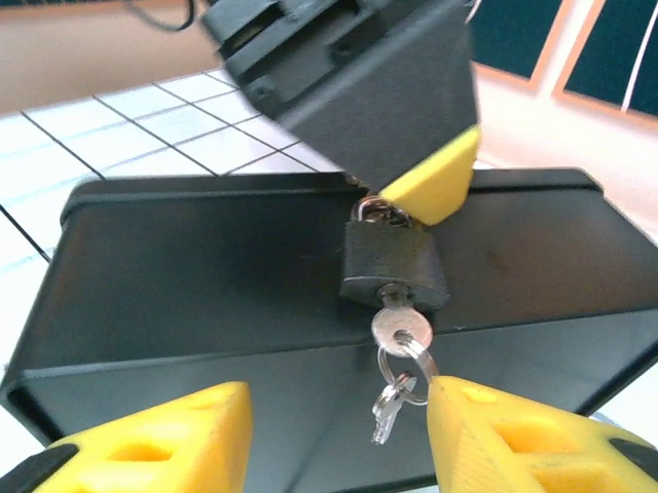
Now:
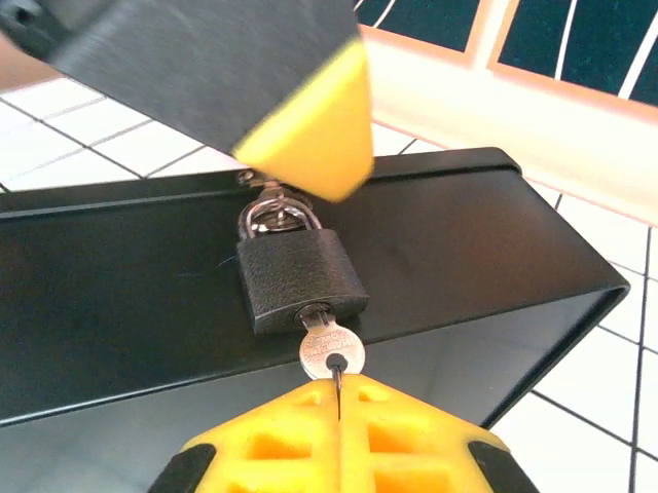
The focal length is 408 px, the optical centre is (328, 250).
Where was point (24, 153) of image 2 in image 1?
[118, 147]
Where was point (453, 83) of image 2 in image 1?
[516, 110]
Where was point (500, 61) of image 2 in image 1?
[565, 90]
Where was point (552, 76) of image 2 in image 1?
[620, 105]
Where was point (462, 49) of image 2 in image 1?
[527, 78]
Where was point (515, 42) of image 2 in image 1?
[582, 74]
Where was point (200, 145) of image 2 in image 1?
[271, 151]
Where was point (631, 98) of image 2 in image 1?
out of view
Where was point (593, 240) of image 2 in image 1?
hidden
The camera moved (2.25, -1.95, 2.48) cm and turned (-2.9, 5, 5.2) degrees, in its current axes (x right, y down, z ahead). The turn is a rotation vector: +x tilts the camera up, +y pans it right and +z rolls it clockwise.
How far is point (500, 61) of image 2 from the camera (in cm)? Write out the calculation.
Same point in image 1: (565, 90)
Lens distortion: small
Corrected for the turn = (565, 90) rotated by (2.9, -5, -5.2) degrees = (508, 54)
Parallax in x = 508 - 500 = 8 px, too small to triangulate
Depth by eye ≈ 49.8 cm
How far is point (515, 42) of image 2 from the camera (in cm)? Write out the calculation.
Same point in image 1: (582, 74)
Lens distortion: small
Corrected for the turn = (582, 74) rotated by (2.9, -5, -5.2) degrees = (523, 38)
Parallax in x = 523 - 515 = 8 px, too small to triangulate
Depth by eye ≈ 47.9 cm
